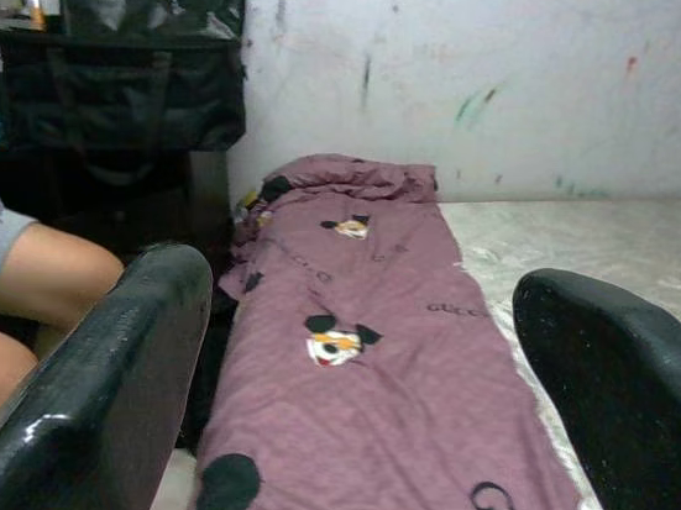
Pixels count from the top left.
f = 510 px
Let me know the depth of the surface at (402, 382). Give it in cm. 70.3cm.
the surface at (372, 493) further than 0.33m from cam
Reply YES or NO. YES.
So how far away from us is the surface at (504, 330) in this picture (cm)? 85.1cm.
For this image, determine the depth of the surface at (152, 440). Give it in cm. 7.3cm.
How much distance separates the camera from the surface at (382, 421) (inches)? 25.0in.
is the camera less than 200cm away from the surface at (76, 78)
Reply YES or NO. YES.
